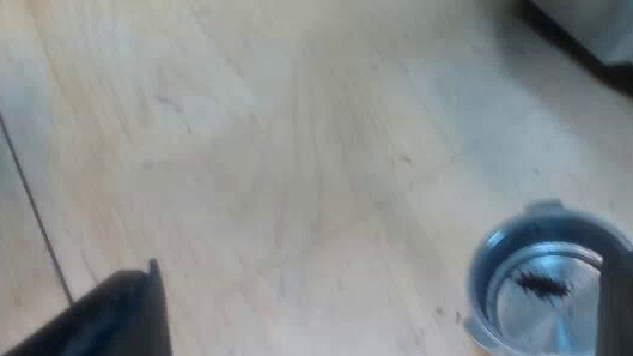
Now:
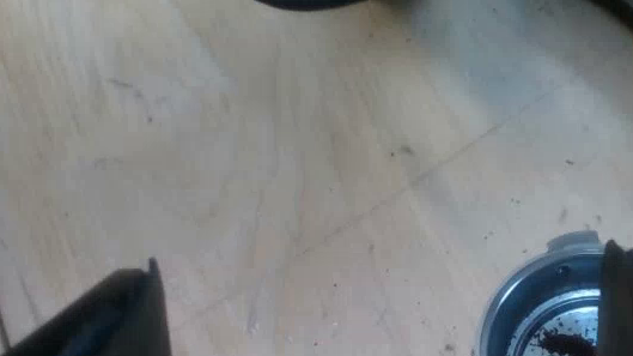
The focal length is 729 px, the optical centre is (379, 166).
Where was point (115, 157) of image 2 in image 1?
[161, 160]
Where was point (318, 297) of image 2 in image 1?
[335, 274]
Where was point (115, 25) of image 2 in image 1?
[156, 51]
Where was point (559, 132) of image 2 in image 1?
[528, 148]
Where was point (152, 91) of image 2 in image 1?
[190, 107]
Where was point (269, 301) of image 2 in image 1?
[295, 276]
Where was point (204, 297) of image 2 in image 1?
[240, 273]
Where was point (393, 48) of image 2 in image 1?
[393, 77]
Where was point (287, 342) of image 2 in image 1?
[310, 308]
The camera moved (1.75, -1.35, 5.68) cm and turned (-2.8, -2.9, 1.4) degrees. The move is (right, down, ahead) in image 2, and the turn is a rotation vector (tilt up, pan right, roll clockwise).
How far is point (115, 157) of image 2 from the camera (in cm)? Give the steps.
Match in image 1: (161, 160)
Lens distortion: small
With the camera's turn undone = (161, 160) rotated by (2.8, 2.9, -1.4) degrees = (200, 129)
Shift in x = 200 - 115 = 85 px
Pixels from centre = 200 - 379 = -179 px
Depth = (focal length * move right - pixels from centre * move ahead) / shift = (729 * 1.75 - (-179) * 5.68) / 85 = (1275.75 - (-1016.72)) / 85 = 2292.47 / 85 = 27.0 cm
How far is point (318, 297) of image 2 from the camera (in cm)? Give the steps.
Match in image 1: (335, 274)
Lens distortion: small
With the camera's turn undone = (335, 274) rotated by (2.8, 2.9, -1.4) degrees = (374, 238)
Shift in y = 238 - 297 = -59 px
Pixels from centre = 238 - 166 = 72 px
Depth = (focal length * move down - pixels from centre * move ahead) / shift = (729 * (-1.35) - 72 * 5.68) / (-59) = (-984.15 - 408.96) / (-59) = -1393.11 / (-59) = 23.6 cm
